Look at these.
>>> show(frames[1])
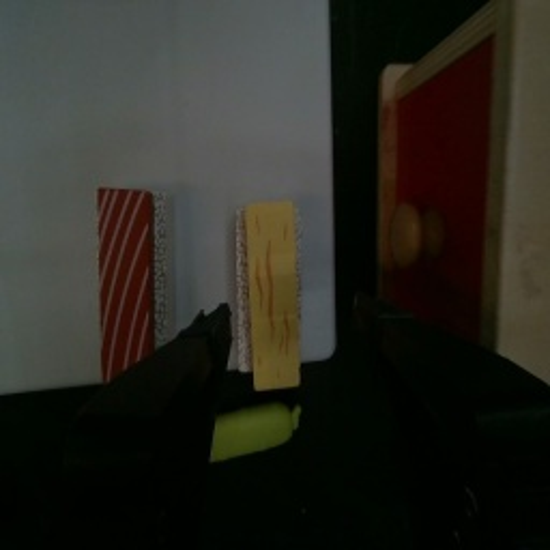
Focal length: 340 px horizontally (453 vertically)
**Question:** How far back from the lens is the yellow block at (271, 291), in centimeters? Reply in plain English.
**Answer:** Maybe 18 centimetres.

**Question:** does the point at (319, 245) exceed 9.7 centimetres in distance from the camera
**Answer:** Yes.

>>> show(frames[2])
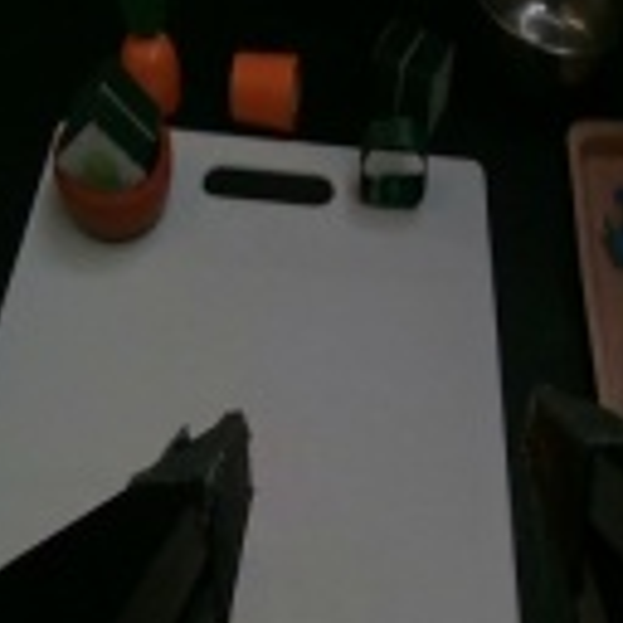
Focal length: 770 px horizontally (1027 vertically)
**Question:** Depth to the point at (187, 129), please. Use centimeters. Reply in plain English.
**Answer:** Its depth is about 51 centimetres.

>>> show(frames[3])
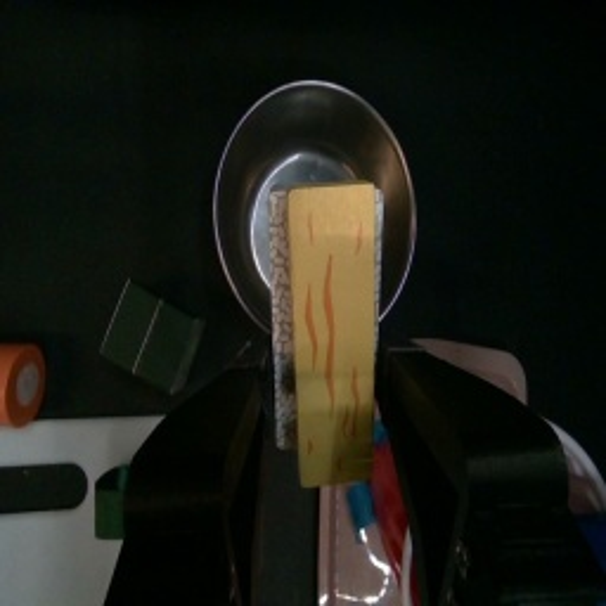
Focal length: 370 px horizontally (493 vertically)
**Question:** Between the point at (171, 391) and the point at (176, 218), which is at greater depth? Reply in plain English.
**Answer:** The point at (176, 218) is farther.

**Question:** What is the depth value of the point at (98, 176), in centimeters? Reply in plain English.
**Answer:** It's about 24 centimetres away.

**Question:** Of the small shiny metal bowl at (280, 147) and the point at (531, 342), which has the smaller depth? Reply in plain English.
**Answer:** The small shiny metal bowl at (280, 147), I think.

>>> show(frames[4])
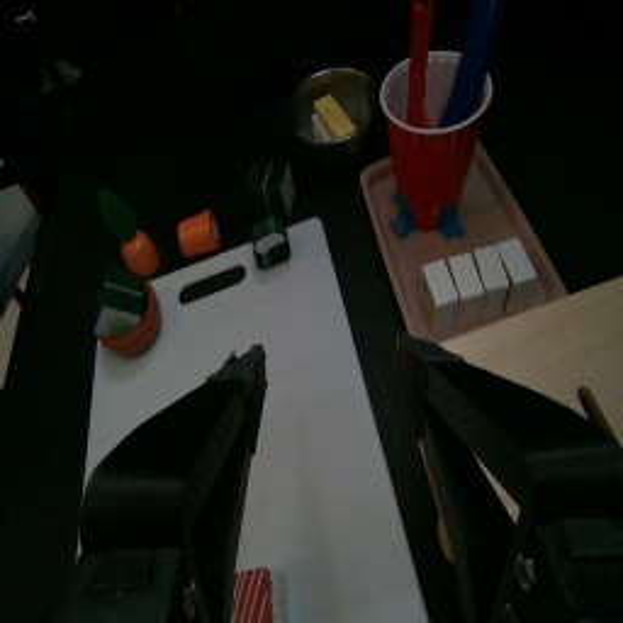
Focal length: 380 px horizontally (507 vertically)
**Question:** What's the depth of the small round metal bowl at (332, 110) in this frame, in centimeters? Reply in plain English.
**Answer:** The depth is 50 centimetres.

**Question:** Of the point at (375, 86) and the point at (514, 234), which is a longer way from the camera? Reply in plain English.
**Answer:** The point at (375, 86) is further away.

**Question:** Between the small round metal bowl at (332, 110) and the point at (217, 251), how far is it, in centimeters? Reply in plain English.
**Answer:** About 21 centimetres apart.

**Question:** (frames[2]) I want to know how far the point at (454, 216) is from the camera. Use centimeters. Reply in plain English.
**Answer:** I'd say 48 centimetres.

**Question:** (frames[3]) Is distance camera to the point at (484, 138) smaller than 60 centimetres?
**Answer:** Yes.

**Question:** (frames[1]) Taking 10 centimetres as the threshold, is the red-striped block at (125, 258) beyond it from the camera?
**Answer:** Yes.

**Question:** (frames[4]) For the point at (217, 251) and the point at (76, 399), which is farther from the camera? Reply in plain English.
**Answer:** The point at (217, 251) is further.

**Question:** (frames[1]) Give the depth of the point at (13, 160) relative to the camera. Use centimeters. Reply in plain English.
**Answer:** 19 centimetres, roughly.

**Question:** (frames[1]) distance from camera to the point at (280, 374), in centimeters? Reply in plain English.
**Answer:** About 19 centimetres.

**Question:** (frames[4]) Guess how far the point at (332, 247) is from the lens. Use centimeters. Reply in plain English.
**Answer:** Its depth is about 44 centimetres.

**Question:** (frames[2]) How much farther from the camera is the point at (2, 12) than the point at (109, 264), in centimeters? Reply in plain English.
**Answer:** Approximately 12 centimetres.

